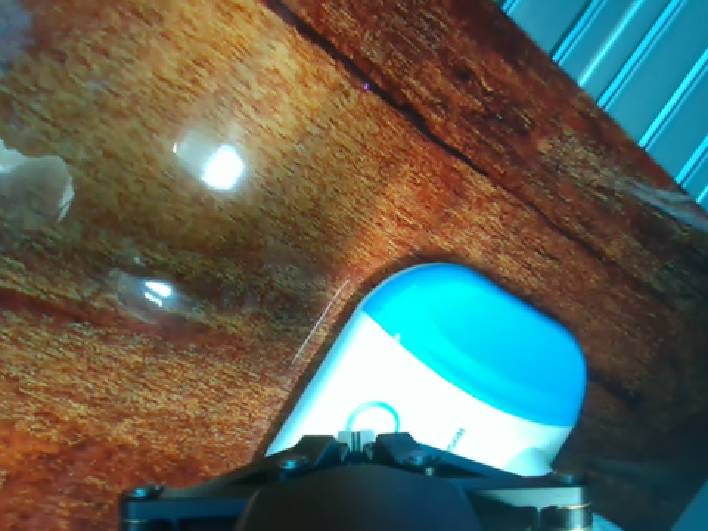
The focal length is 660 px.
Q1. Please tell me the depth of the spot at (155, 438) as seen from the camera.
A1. 311 millimeters

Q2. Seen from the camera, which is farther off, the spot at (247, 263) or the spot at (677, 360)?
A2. the spot at (677, 360)

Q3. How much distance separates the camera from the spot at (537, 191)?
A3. 344 millimeters

